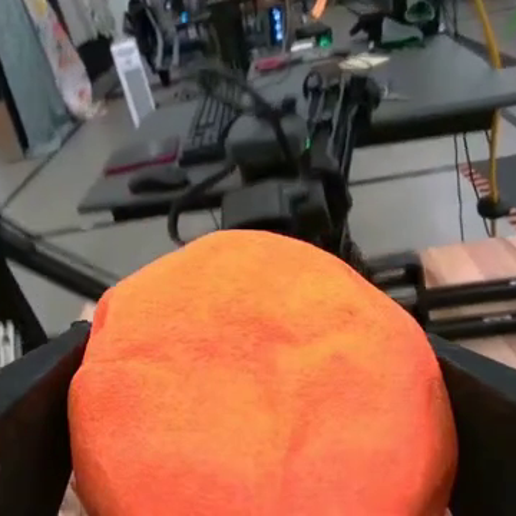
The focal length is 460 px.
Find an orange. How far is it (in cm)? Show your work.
Position in the image: (258, 387)
Opposite edges: (76, 372), (440, 372)
Span in pixels = 440 − 76 = 364 px
True span ≈ 6.4 cm
Distance = focal length × true span ÷ span in pixels = 460 × 6.4 ÷ 364 = 8.1 cm
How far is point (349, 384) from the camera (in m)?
0.07
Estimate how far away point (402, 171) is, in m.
2.55
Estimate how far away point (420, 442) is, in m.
0.07
